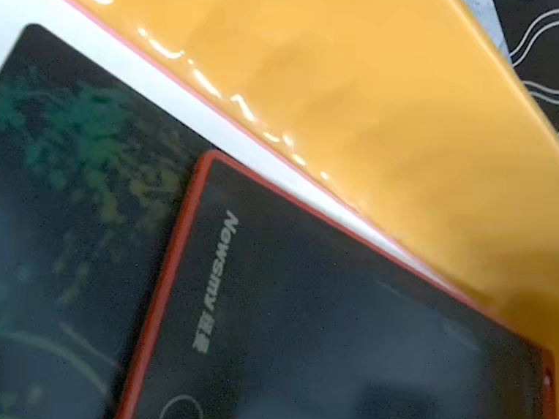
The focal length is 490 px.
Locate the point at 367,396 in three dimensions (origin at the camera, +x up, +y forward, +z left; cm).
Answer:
(-5.5, 15.1, -2.8)

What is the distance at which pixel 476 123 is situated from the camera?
15.2 centimetres

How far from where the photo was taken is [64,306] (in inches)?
4.06

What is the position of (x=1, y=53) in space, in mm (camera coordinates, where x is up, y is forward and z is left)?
(30, 103, 56)

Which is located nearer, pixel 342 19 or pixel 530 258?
pixel 342 19

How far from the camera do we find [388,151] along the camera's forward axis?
162 mm

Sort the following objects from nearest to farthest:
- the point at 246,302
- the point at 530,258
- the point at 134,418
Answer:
the point at 134,418
the point at 246,302
the point at 530,258

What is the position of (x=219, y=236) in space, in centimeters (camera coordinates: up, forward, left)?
(-0.6, 12.6, 1.5)

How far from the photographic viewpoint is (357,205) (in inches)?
6.96

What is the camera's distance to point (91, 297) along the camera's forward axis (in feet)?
0.351

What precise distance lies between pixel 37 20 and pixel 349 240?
0.101 meters

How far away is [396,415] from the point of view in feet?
0.518

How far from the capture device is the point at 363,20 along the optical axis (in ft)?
0.424

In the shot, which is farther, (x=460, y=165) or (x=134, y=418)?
(x=460, y=165)

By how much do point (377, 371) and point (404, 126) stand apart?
0.074 metres

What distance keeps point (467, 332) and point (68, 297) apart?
0.150 m

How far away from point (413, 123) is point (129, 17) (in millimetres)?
87

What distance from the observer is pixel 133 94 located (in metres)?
0.122

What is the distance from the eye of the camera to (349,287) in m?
0.155

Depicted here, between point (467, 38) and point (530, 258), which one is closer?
point (467, 38)

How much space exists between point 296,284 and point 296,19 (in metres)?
0.068

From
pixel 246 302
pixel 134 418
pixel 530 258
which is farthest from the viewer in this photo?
pixel 530 258
